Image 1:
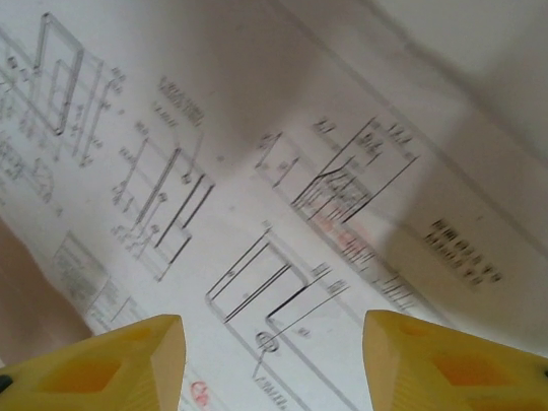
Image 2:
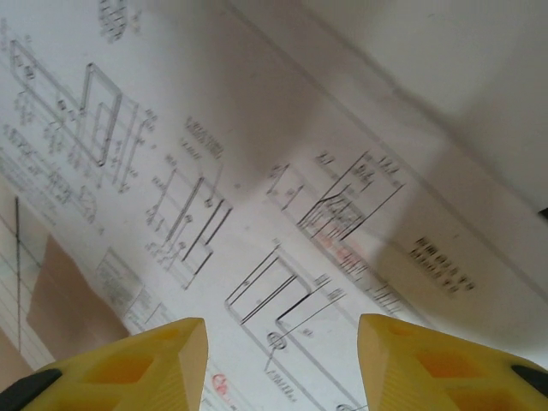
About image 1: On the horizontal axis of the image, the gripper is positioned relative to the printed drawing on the right.
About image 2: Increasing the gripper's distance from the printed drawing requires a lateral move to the right.
